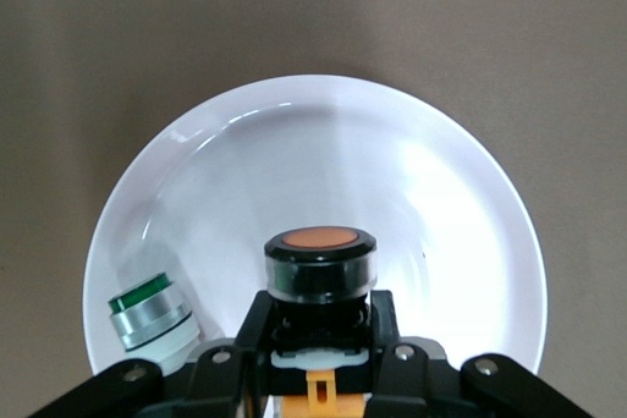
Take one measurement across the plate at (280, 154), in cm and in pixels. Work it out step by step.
Actual span ≈ 17.2 cm
Edge pixels: (98, 224), (530, 223)
Span in the image = √((530 − 98)² + (224 − 223)²) = 432 px
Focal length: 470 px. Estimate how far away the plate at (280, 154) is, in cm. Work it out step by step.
Distance = focal length × actual span / span in the image = 470 × 17.2 / 432 = 18.7 cm
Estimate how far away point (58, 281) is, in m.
0.205
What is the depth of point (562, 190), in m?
0.206
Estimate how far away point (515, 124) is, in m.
0.206
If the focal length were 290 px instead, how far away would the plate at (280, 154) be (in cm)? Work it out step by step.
Distance = focal length × actual span / span in the image = 290 × 17.2 / 432 = 11.5 cm
